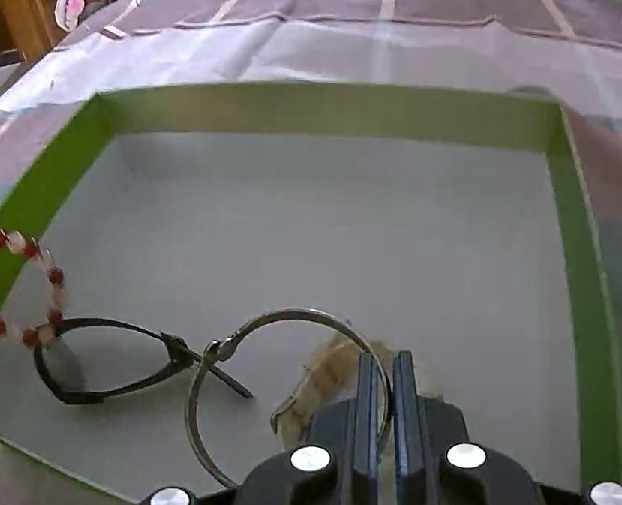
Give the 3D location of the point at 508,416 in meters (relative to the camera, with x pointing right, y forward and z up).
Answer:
(0.082, 0.175, -0.071)

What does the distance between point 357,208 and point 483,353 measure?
0.110m

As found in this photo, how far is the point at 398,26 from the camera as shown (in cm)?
42.8

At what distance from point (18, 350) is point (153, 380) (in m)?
0.105

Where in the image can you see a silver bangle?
(274, 386)

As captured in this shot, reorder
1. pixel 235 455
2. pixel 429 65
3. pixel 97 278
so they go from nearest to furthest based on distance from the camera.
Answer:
pixel 235 455, pixel 97 278, pixel 429 65

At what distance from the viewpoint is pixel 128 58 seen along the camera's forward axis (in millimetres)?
468

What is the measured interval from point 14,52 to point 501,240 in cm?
383.4

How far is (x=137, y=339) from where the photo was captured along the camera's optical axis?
0.734ft

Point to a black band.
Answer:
[102, 363]

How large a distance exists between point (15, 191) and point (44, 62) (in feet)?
1.460

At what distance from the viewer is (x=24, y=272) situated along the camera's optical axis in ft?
0.740

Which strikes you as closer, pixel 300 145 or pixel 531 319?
pixel 531 319

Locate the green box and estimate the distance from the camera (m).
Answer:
(590,243), 0.145 m

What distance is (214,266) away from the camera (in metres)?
0.252

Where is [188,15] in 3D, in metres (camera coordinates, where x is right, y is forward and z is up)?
(-0.168, 0.527, 0.300)

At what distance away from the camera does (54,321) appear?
0.693ft

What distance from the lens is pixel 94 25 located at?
22.58 inches

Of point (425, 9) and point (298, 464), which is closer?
point (298, 464)

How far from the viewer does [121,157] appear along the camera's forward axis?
11.75 inches
